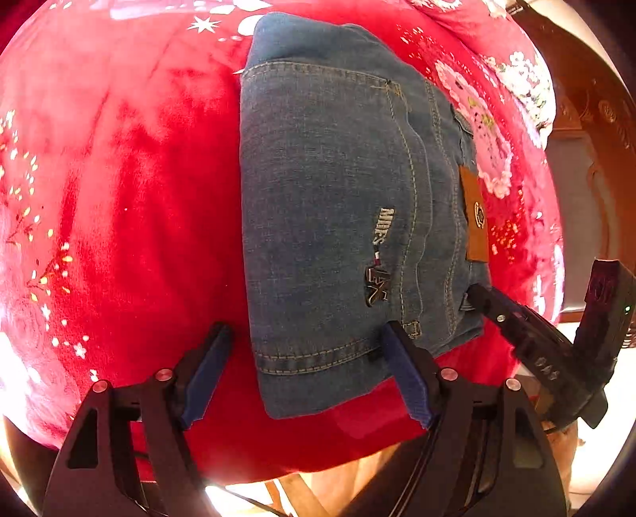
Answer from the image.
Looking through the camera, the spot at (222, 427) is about 106 millimeters away.
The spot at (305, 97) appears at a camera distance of 95 millimeters.
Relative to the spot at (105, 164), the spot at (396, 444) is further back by 70 millimeters.
